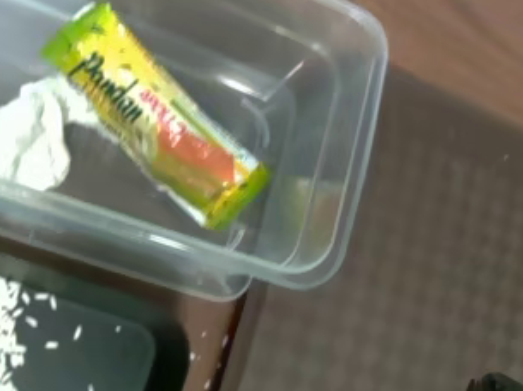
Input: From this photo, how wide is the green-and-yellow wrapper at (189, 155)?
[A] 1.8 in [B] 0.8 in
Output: [A]
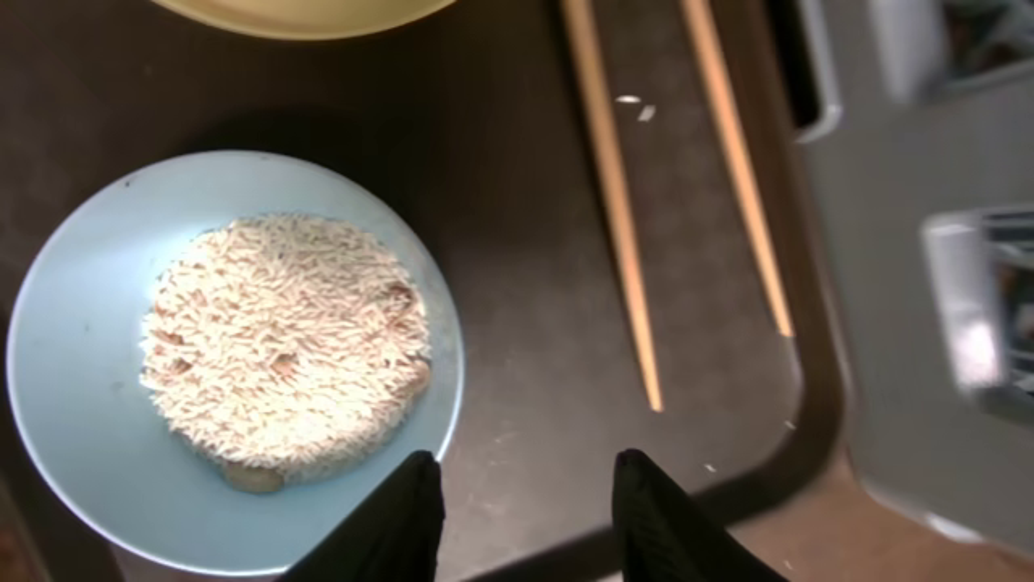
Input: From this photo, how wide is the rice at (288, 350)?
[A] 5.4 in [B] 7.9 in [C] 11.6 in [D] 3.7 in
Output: [D]
